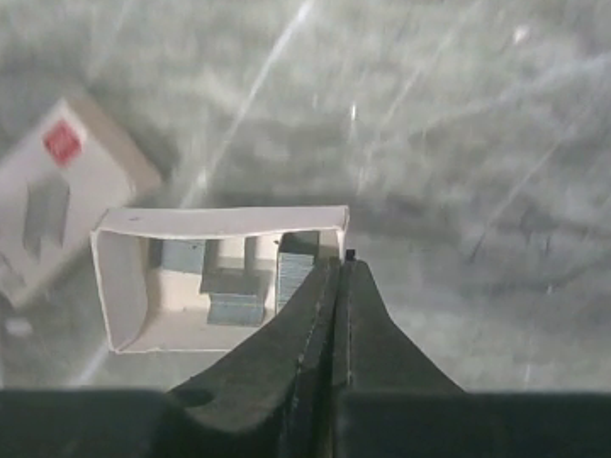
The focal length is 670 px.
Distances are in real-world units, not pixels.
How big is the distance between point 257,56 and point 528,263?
0.313 feet

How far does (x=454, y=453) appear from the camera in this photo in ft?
0.10

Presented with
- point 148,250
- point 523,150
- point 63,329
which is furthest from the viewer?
point 63,329

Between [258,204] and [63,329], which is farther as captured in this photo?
[63,329]

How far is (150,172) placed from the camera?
18.7 cm

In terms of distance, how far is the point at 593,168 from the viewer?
17.6cm

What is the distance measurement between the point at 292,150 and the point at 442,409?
0.15 meters

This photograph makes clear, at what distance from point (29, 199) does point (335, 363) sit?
4.76 inches

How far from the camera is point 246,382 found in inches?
3.23

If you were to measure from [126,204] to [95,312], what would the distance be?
0.05 meters

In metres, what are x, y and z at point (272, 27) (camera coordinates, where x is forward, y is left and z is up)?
(0.174, 0.009, 0.053)

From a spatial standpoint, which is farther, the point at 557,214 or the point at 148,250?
the point at 557,214

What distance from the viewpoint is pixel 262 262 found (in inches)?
5.95

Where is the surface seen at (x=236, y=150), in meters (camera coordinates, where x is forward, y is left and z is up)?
(0.187, 0.019, 0.022)

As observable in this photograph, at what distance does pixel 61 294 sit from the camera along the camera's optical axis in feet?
0.69

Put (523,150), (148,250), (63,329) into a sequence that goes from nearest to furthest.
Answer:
(148,250) < (523,150) < (63,329)

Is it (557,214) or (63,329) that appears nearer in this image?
(557,214)

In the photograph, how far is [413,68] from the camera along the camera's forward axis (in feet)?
0.57

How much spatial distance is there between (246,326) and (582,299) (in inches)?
3.90

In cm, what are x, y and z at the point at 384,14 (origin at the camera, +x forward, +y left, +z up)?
(16.9, -2.0, 5.6)

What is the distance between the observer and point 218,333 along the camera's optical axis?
0.16 m

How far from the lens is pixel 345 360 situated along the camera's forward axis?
0.09m

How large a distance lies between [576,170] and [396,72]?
0.06 metres
